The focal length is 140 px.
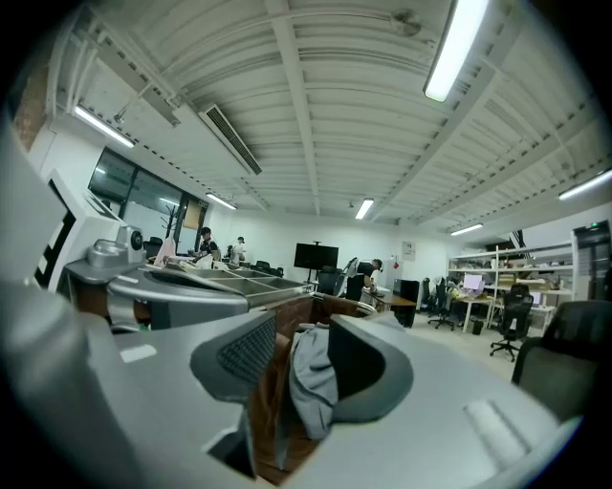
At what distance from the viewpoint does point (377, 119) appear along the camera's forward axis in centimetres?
165.9

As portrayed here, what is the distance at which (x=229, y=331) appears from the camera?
0.068m

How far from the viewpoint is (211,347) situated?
0.054m

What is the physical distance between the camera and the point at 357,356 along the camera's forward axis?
0.063 m

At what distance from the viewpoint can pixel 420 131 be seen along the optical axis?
1.596 meters
